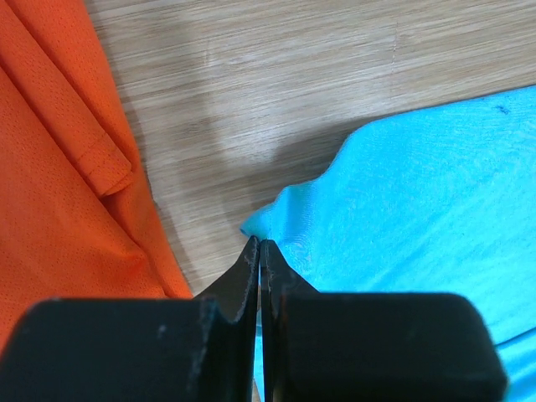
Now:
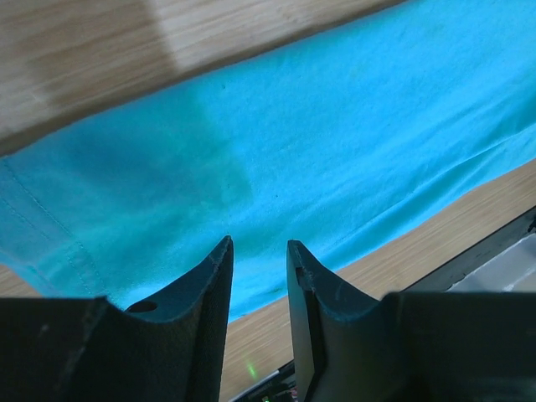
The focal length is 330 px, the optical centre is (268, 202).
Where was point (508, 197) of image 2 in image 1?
out of view
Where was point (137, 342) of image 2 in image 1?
on the gripper
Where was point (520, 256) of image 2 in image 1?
out of view
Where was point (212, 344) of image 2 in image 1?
on the gripper
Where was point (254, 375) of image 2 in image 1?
out of view
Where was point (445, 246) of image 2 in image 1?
out of view
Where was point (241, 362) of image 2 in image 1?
out of view
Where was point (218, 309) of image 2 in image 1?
on the gripper
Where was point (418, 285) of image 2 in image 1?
out of view
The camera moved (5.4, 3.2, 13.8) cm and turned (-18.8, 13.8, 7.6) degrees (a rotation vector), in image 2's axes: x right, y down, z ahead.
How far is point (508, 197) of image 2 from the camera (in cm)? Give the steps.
Match in image 1: out of view, so can't triangulate
Depth by eye ≈ 41.0 cm
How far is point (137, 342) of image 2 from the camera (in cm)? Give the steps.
Match in image 1: it moves with the camera, so can't triangulate
Depth by eye ≈ 4.4 cm
